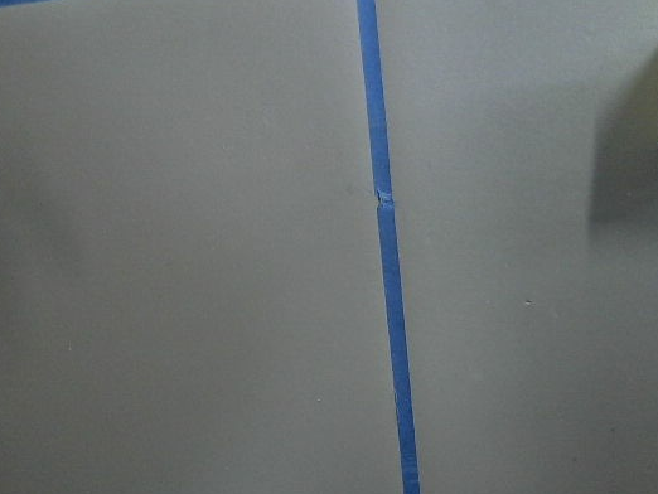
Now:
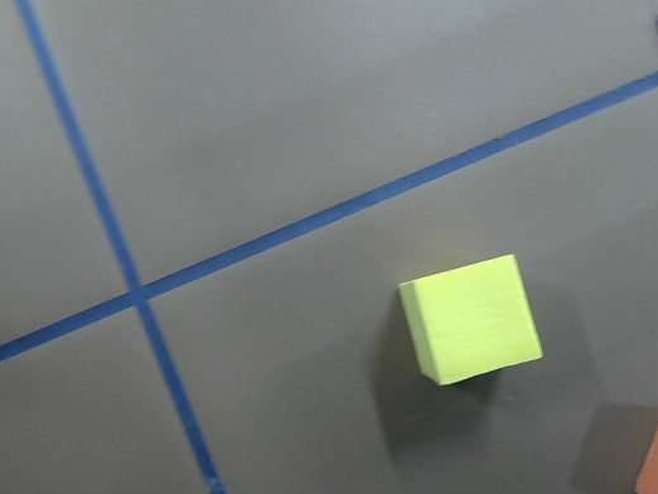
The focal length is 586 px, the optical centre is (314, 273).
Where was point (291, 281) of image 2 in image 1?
out of view
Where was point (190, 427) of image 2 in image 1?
[377, 128]
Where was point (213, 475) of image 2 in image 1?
[387, 189]
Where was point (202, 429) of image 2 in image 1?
[390, 133]
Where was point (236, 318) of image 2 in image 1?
[469, 14]
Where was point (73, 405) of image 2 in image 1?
[251, 61]
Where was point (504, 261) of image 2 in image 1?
out of view
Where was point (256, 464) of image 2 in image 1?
[438, 192]
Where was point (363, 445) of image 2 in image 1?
[564, 207]
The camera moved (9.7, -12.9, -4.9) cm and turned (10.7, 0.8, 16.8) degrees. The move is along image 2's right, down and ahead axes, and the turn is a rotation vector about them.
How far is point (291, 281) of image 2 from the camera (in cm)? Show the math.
Same point in image 1: out of view, so can't triangulate
Depth by eye ≈ 39.6 cm
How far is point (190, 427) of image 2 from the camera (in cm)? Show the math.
Same point in image 1: (377, 128)
Lens distortion: small
With the camera's turn undone = (377, 128) rotated by (-10.7, -0.8, -16.8) degrees = (340, 228)
Parallax in y = 228 - 427 = -199 px
Pixels from centre = 228 - 273 = -45 px
Depth = (focal length × move down - pixels from centre × move ahead) / parallax = (586 × (-12.9) - (-45) × (-4.9)) / (-199) = (-7559.4 - 220.5) / (-199) = -7779.9 / (-199) = 39.1 cm
